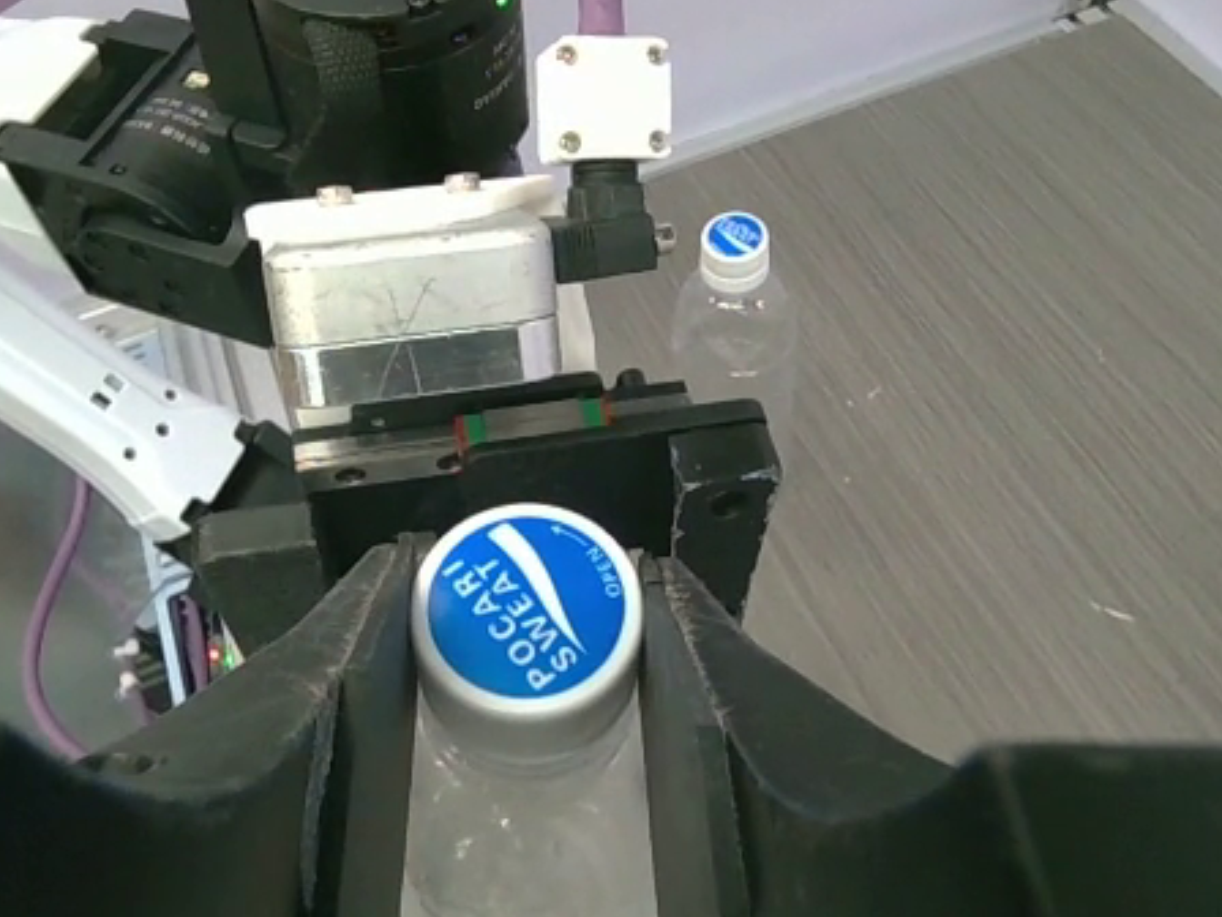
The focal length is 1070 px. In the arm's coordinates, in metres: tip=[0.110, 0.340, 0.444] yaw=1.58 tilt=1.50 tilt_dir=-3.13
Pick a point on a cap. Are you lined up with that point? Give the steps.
Cap: at (530, 596)
Where the gripper would land if lowered straight down: (534, 575)
Gap right in the image: about 0.002 m
Gap up in the image: about -0.012 m
Image right, in the arm's axes = (cos(yaw), sin(yaw)) = (cos(1.58), sin(1.58)) = (-0.009, 1.000)
Image up, in the arm's axes = (-sin(yaw), cos(yaw)) = (-1.000, -0.009)
Move = gap right * image right + gap up * image up = 0.002 * (-0.009, 1.000) + (-0.012) * (-1.000, -0.009) = (0.012, 0.002) m
New position = tip + move = (0.110, 0.340) + (0.012, 0.002) = (0.122, 0.342) m
Distance to move = sqrt(0.012^2 + 0.002^2) = 0.012 m
Lined up (within 0.02 m)? 0.012 < 0.02, so yes
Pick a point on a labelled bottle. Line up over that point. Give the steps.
Labelled bottle: at (735, 323)
Where the gripper would land if lowered straight down: (534, 575)
Gap right in the image: about 0.060 m
Gap up in the image: about 0.264 m
Image right, in the arm's axes = (cos(yaw), sin(yaw)) = (cos(1.58), sin(1.58)) = (-0.009, 1.000)
Image up, in the arm's axes = (-sin(yaw), cos(yaw)) = (-1.000, -0.009)
Move = gap right * image right + gap up * image up = 0.060 * (-0.009, 1.000) + 0.264 * (-1.000, -0.009) = (-0.265, 0.058) m
New position = tip + move = (0.110, 0.340) + (-0.265, 0.058) = (-0.155, 0.398) m
Distance to move = sqrt((-0.265)^2 + 0.058^2) = 0.271 m
Already lined up (within 0.02 m)? 0.271 >= 0.02, so no
